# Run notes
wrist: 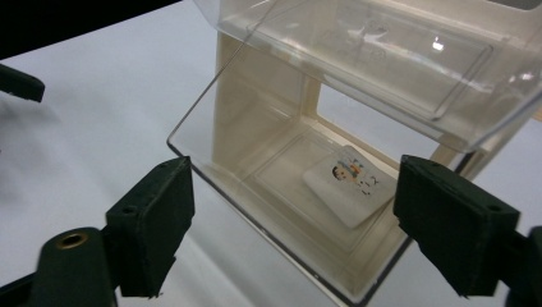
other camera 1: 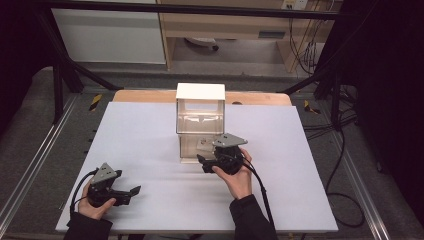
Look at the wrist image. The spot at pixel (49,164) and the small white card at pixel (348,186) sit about 26.2cm from each other.
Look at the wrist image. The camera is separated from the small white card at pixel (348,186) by 23.2cm.
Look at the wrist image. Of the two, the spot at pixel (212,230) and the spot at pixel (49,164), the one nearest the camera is the spot at pixel (212,230).
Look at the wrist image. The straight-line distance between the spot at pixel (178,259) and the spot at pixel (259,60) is 14.9cm.
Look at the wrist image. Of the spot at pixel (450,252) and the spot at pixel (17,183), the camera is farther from the spot at pixel (17,183).
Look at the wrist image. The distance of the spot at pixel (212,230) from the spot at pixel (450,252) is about 16.5cm.
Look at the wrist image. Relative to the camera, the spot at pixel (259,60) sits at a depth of 19.4cm.
